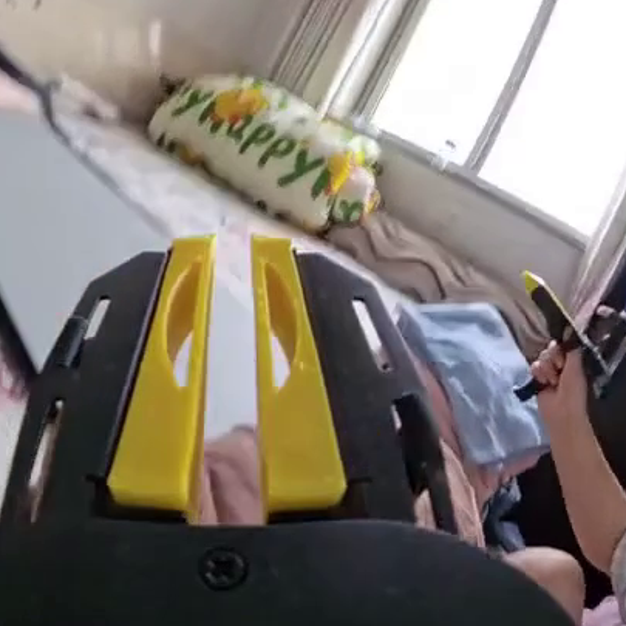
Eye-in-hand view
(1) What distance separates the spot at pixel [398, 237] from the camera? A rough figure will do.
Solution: Estimated at 74 inches.
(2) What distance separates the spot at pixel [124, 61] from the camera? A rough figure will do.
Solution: Estimated at 76 inches.
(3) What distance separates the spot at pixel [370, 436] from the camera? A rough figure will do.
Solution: Estimated at 3 inches.
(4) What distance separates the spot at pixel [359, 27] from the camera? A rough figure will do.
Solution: Estimated at 82 inches.
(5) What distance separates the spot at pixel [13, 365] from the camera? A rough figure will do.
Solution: Estimated at 14 inches.
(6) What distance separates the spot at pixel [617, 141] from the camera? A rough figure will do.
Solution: Estimated at 70 inches.
